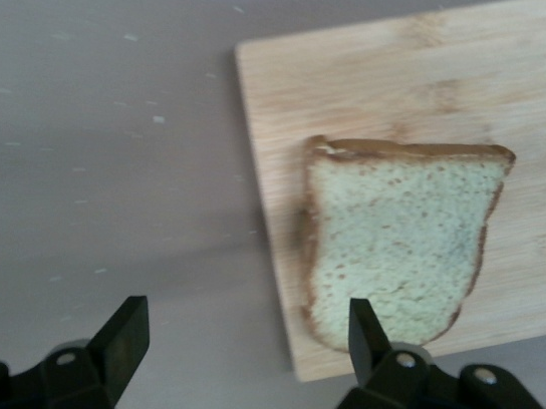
end effector centering move for the cutting board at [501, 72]: 5.3 inches to the right, then 4.2 inches up
the cutting board camera depth: 8.3 inches
